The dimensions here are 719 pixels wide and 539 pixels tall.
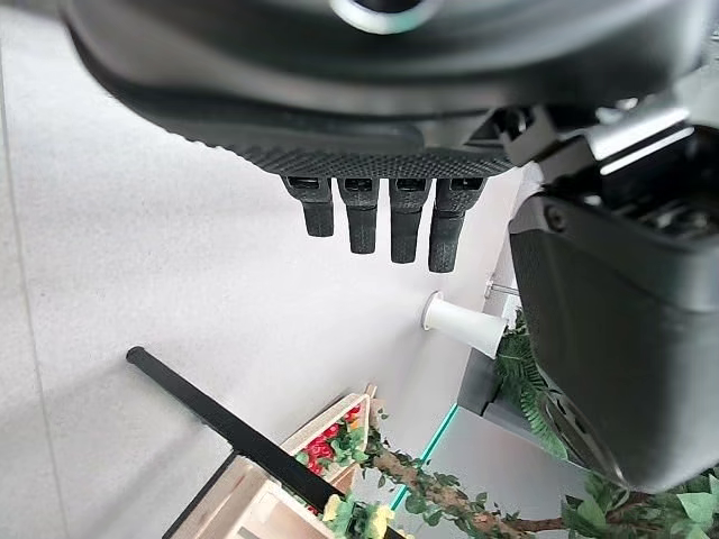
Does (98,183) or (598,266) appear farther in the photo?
(98,183)

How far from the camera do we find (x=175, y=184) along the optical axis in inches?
23.65

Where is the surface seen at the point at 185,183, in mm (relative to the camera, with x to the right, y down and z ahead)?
(-342, -176, 616)

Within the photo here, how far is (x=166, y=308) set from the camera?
64.9 cm

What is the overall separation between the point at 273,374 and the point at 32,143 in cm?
72.2

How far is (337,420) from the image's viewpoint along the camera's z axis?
51.28 inches

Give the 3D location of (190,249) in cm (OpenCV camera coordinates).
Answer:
(-35.7, -6.1, 65.8)

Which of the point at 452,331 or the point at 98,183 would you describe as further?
the point at 452,331

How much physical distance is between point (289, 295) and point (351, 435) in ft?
2.31

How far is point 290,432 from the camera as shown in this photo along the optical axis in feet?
3.79

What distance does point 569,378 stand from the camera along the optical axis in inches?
3.12

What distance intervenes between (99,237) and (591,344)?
0.66 m

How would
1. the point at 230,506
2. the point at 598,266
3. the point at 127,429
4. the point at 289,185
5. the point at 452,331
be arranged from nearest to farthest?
the point at 598,266 < the point at 289,185 < the point at 230,506 < the point at 127,429 < the point at 452,331

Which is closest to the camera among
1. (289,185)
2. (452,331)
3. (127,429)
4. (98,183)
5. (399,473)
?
(289,185)

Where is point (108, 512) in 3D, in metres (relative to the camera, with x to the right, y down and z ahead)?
(-0.515, 0.445, 0.651)

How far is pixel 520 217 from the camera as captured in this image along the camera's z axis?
0.07 meters

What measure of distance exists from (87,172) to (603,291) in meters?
0.65

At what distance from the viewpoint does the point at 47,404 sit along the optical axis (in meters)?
0.52

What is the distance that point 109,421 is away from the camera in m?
0.61

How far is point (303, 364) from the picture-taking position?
43.48 inches

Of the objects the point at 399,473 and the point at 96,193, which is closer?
the point at 96,193

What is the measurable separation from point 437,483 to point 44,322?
1.25m

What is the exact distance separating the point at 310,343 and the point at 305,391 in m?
0.19
